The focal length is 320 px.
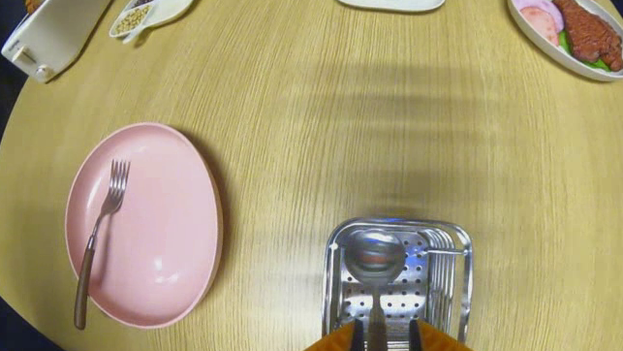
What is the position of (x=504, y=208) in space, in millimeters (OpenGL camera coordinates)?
(156, -30, -223)

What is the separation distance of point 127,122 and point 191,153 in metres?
0.128

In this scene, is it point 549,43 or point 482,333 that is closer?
point 482,333

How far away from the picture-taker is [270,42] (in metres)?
0.309

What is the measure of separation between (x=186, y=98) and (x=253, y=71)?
77 millimetres

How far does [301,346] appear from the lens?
0.220 metres

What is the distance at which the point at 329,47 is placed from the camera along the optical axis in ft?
0.969

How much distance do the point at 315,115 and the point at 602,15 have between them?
425 mm

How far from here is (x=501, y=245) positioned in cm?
21.4

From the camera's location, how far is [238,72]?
0.997 ft

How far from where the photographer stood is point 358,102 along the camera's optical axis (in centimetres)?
27.2

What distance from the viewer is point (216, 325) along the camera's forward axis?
0.774ft

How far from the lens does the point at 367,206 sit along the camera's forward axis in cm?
24.5

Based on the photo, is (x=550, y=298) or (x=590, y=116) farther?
(x=590, y=116)

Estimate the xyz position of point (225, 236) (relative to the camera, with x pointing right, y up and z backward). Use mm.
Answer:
(-75, -56, -259)

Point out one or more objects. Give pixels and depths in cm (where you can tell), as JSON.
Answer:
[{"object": "tabletop", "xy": [359, 108], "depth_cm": 27.0}, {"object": "fork", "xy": [87, 273]}, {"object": "spoon", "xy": [377, 311]}, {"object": "divided snack dish", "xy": [161, 1]}, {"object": "pink plate", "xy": [146, 224], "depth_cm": 27.2}, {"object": "white box", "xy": [54, 22]}]

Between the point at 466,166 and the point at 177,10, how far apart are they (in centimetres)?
41.4

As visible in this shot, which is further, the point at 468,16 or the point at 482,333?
the point at 468,16
